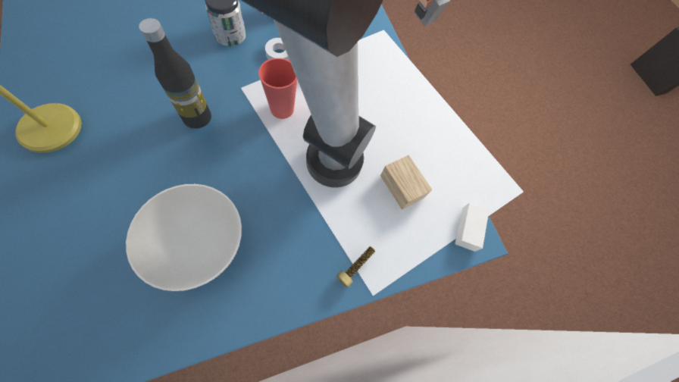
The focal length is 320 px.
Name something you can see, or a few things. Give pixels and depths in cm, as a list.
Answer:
- cup (279, 77): 67.0 cm
- block (405, 182): 63.1 cm
- bowl (183, 237): 59.0 cm

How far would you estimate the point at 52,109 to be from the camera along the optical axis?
64.6cm

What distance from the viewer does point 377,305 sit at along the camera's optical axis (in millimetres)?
1491

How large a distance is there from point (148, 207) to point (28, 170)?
28.3 centimetres

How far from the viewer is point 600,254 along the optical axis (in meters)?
1.704

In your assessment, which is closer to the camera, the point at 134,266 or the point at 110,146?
the point at 134,266

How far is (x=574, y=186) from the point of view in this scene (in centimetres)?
185.0

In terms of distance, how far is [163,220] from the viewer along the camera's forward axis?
577 mm

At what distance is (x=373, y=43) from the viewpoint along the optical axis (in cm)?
82.6

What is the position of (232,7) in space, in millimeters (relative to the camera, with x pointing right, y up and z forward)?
(-231, 396, 691)

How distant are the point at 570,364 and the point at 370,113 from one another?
22.33 inches

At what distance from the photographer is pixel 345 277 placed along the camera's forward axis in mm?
565

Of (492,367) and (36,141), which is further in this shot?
(36,141)

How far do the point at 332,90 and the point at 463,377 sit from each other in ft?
1.600

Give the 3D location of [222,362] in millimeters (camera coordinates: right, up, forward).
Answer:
(-489, -717, 1340)

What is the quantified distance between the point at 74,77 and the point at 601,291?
88.51 inches

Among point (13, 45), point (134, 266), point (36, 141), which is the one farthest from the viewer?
point (13, 45)

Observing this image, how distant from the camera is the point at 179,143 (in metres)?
0.665
